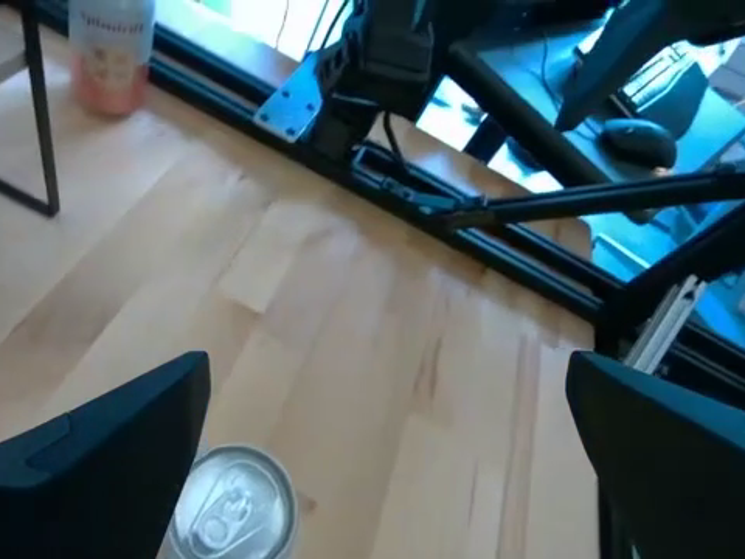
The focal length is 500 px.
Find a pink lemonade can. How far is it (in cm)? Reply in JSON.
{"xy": [112, 24], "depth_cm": 39.9}
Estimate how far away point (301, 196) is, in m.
0.50
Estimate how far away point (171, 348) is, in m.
0.36
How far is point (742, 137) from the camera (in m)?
0.95
